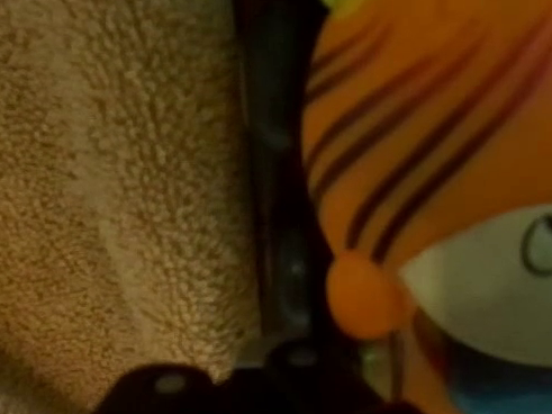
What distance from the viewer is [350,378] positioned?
118mm

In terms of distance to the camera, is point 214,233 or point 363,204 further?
point 214,233

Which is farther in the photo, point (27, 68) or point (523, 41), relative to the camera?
point (27, 68)

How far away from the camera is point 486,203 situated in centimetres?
11.4

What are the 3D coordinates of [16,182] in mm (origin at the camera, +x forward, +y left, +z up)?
(178, 53, 5)

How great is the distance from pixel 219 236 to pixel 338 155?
55mm

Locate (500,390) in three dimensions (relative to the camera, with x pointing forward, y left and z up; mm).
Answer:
(133, -37, -30)

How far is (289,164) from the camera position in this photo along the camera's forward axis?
159mm

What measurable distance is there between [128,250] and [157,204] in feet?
0.047

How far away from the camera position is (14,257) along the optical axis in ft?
0.618

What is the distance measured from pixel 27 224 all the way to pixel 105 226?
1.7 cm

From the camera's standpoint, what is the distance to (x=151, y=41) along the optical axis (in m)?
0.155

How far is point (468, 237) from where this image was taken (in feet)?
0.380

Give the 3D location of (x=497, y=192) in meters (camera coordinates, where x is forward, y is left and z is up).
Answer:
(0.114, -0.031, 0.002)

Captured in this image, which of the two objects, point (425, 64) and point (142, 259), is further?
point (142, 259)

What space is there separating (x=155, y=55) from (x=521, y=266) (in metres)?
0.080

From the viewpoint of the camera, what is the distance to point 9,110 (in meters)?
0.169

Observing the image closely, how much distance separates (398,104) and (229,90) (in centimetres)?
5.0

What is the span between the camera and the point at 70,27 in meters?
0.155

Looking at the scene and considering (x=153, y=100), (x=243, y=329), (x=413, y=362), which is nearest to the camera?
(x=413, y=362)

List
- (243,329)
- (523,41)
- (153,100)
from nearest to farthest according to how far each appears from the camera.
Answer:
(523,41) → (153,100) → (243,329)

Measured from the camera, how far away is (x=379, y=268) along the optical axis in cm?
12.5
